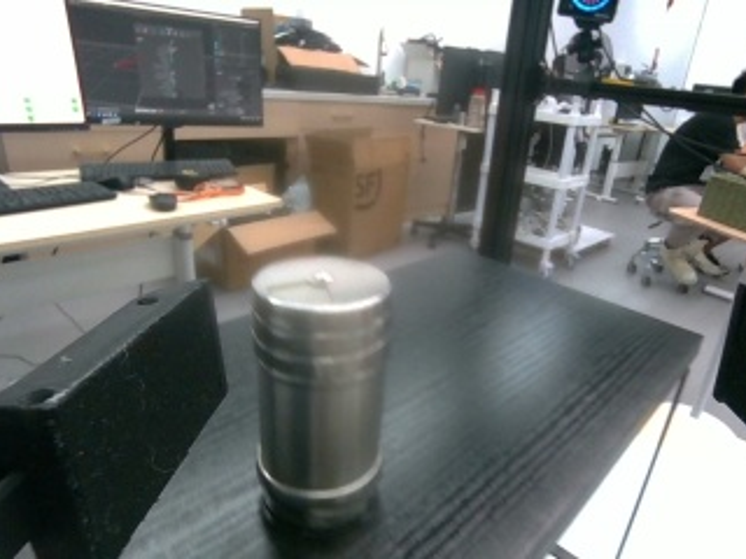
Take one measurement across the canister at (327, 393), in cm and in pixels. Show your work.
Physical span ~ 3.6 cm
Opposite edges: (259, 393), (383, 393)
Apparent span = 383 - 259 = 124 px
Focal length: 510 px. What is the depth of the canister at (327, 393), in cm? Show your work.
Distance = focal length * physical span / apparent span = 510 * 3.6 / 124 = 14.8 cm
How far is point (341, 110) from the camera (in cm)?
284.9
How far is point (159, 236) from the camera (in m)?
1.65
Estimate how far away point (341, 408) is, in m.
0.14
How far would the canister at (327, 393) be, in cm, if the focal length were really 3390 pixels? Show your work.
Distance = focal length * physical span / apparent span = 3390 * 3.6 / 124 = 98.4 cm
